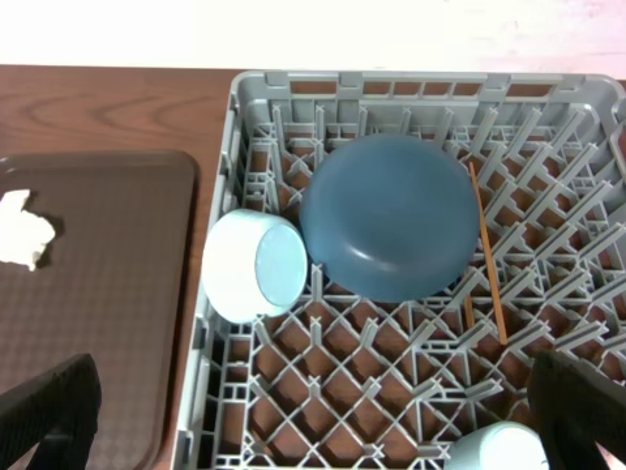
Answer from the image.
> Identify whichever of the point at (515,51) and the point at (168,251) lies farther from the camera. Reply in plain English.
Of the pair the point at (515,51) and the point at (168,251), the one farther out is the point at (515,51).
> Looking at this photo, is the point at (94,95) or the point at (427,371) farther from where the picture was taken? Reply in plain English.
Checking the point at (94,95) against the point at (427,371), the farther from the camera turns out to be the point at (94,95).
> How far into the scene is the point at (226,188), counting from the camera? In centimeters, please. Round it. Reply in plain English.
The point at (226,188) appears at a camera distance of 48 cm.
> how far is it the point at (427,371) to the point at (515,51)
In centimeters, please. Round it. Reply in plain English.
The direct distance between the point at (427,371) and the point at (515,51) works out to 49 cm.
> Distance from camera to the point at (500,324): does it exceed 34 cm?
Yes
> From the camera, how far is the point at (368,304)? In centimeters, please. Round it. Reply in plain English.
Looking through the camera, the point at (368,304) is about 48 cm away.
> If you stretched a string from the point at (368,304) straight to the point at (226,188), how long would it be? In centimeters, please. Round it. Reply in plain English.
Measured point to point, the point at (368,304) and the point at (226,188) are 21 cm apart.
